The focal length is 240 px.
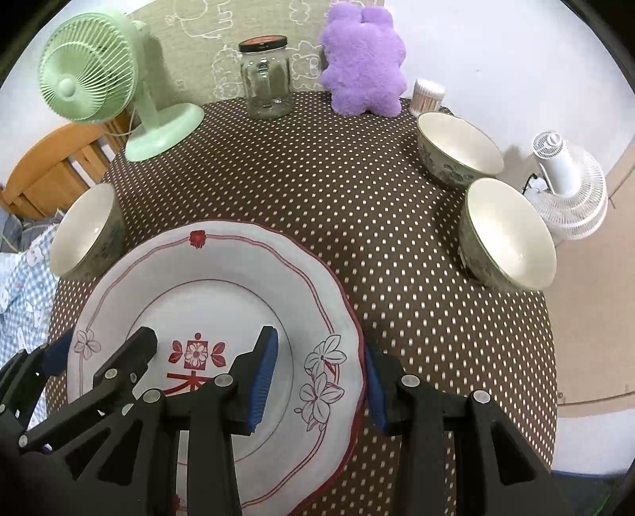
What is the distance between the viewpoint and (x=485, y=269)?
0.563 feet

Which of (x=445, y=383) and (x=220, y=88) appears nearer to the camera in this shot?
(x=445, y=383)

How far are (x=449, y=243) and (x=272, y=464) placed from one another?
26.0 cm

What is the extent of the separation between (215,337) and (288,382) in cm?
4.9

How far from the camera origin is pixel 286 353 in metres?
0.122

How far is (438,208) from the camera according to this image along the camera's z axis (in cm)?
26.3

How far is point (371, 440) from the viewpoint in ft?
0.540

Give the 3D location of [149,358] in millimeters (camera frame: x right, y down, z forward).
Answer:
(-97, 50, 112)

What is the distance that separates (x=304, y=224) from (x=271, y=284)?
132 mm

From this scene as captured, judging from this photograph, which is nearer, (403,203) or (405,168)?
(403,203)

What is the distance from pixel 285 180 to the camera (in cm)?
27.7

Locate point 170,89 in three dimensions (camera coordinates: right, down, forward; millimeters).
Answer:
(-303, -380, 336)

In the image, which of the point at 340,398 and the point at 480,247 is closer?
the point at 340,398

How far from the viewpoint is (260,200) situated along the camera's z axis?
26.4 centimetres

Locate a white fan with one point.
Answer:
(568,187)

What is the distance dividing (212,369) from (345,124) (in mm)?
371

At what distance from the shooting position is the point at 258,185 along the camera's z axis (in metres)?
0.275

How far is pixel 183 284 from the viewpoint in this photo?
0.464 ft
